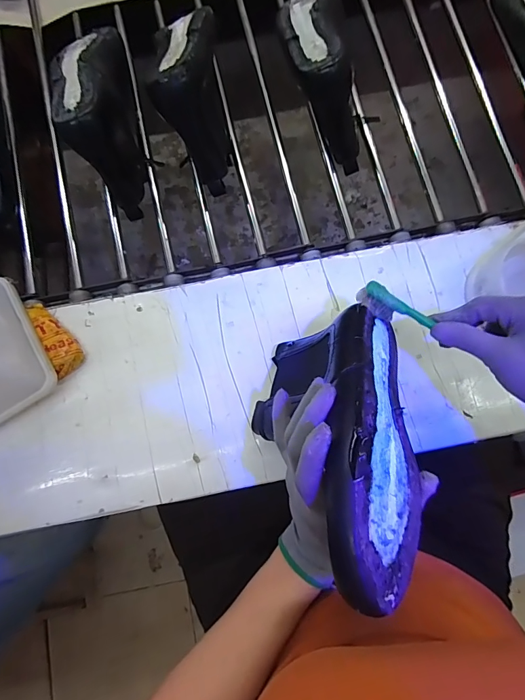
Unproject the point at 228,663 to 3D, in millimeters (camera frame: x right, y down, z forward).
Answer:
(-25, 238, 294)

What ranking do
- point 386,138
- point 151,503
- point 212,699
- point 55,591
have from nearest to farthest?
point 212,699
point 151,503
point 386,138
point 55,591

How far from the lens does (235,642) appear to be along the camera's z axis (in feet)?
0.991

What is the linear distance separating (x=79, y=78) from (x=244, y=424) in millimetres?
437

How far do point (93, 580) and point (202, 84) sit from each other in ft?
4.075

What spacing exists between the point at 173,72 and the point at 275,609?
0.510 m

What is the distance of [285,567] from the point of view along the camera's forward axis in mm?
322

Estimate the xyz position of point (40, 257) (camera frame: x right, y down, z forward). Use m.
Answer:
(-0.289, -0.120, 0.506)

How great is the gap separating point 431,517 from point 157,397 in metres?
0.335

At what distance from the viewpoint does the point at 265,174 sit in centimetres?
68.5

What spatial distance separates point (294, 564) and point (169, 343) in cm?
25.1

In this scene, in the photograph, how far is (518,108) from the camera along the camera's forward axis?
0.524m

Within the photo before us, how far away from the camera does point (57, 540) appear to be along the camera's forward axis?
0.577 m

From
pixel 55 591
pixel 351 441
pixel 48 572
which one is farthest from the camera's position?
pixel 55 591

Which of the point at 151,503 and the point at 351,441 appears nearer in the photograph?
the point at 351,441

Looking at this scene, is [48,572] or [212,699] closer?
[212,699]

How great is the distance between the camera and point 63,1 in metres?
0.562

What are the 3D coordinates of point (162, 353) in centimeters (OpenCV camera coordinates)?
(-11.1, 0.4, 43.2)

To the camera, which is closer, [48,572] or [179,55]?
[179,55]

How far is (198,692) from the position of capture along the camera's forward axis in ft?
0.951

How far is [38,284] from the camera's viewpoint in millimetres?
495

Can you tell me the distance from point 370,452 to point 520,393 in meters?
0.141

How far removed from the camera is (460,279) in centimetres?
44.7
